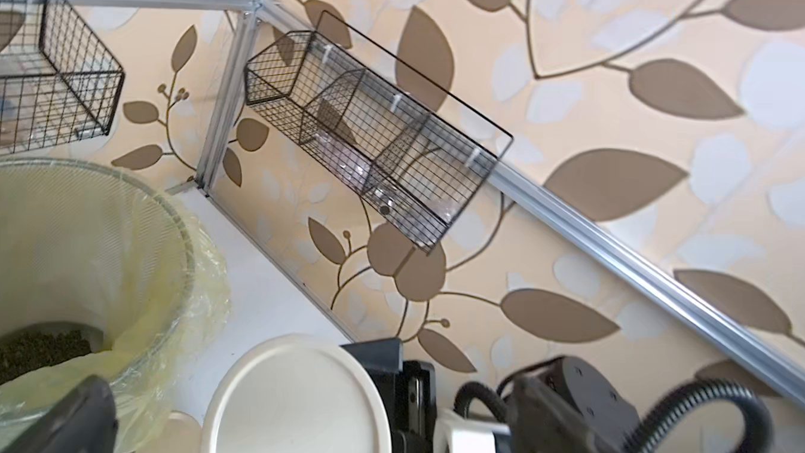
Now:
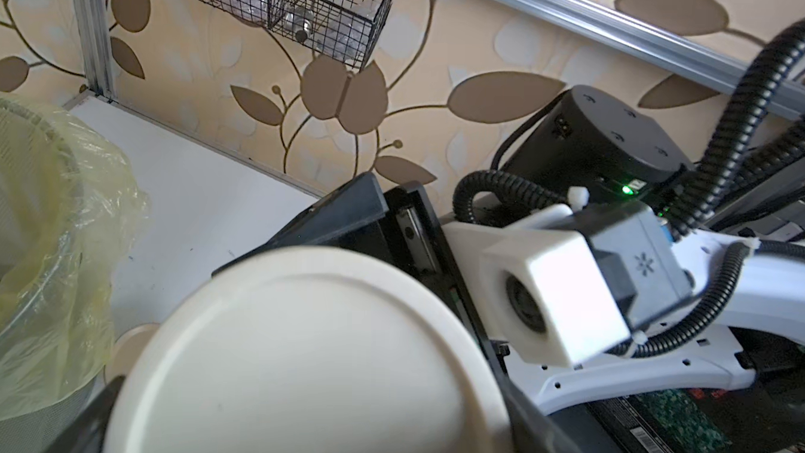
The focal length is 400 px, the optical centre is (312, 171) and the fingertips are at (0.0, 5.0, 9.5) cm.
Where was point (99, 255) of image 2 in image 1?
[186, 343]
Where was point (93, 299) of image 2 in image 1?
[168, 378]
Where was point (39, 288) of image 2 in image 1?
[146, 356]
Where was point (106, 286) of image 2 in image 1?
[177, 370]
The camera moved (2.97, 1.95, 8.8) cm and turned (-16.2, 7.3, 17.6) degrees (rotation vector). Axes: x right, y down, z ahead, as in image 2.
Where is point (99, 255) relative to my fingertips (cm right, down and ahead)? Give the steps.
In image 1: (186, 343)
Lens distortion: small
Corrected for the turn = (186, 343) rotated by (16.2, -7.3, -17.6) degrees = (181, 261)
Parallax in x = 181 - 99 = 82 px
Pixels from centre = 181 - 312 = -131 px
Depth = (focal length × move right - pixels from centre × move ahead) / parallax = (400 × 2.97 - (-131) × 8.8) / 82 = (1188 - (-1152.8)) / 82 = 2340.8 / 82 = 28.5 cm
Right of the camera ≈ -15.2 cm
Down from the camera ≈ 5.6 cm
Offset = (right, down, depth) - fingertips = (-15.2, 5.6, 28.5) - (0.0, 5.0, 9.5) = (-15.2, 0.6, 19.0) cm
Would closing now pinch that exact spot? no
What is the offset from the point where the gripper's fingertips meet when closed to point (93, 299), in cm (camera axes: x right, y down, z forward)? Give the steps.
In image 1: (168, 378)
Lens distortion: small
Corrected for the turn = (168, 378) rotated by (16.2, -7.3, -17.6) degrees = (177, 295)
Parallax in x = 177 - 93 = 84 px
Pixels from centre = 177 - 312 = -135 px
Depth = (focal length × move right - pixels from centre × move ahead) / parallax = (400 × 2.97 - (-135) × 8.8) / 84 = (1188 - (-1188)) / 84 = 2376 / 84 = 28.3 cm
Right of the camera ≈ -15.5 cm
Down from the camera ≈ 8.5 cm
Offset = (right, down, depth) - fingertips = (-15.5, 8.5, 28.3) - (0.0, 5.0, 9.5) = (-15.5, 3.5, 18.8) cm
Would closing now pinch that exact spot? no
